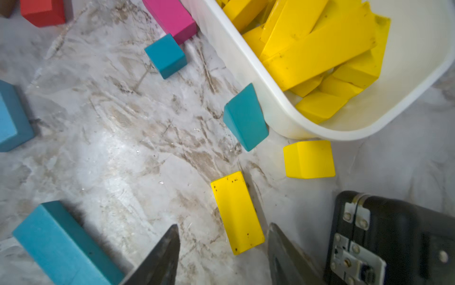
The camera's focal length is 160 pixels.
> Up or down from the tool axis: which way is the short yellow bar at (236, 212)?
Down.
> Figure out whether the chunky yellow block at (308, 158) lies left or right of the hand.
Right.
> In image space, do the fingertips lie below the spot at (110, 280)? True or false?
False.
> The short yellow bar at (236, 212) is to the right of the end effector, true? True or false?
True.
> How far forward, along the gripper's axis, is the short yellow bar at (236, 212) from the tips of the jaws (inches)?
About 1.5 inches.
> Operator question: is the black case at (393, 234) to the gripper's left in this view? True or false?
False.
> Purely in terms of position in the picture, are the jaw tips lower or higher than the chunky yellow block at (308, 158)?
Lower.
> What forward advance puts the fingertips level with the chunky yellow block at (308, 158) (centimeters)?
About 5.2 centimeters.
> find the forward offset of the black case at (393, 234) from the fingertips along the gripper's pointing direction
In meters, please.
About 0.005 meters.
